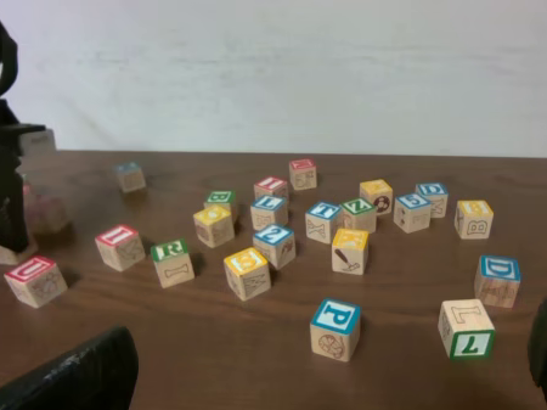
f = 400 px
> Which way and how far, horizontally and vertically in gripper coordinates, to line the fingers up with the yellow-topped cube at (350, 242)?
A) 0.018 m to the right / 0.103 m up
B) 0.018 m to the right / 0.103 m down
B) 0.018 m to the right / 0.103 m down
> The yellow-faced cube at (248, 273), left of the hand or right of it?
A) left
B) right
A) left
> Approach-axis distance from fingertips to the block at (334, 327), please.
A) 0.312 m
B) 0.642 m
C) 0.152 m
C) 0.152 m
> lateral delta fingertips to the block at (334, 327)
0.003 m to the right.
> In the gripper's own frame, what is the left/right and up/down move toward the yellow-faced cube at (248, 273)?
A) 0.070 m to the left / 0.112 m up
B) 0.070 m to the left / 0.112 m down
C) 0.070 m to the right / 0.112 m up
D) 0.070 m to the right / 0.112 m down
B) 0.070 m to the left / 0.112 m down
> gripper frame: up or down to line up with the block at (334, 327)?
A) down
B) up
A) down
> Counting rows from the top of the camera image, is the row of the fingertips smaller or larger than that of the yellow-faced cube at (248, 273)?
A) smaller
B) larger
B) larger
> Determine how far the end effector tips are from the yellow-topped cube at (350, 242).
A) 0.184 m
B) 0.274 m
B) 0.274 m
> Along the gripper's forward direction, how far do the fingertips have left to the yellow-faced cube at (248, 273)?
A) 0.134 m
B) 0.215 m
B) 0.215 m
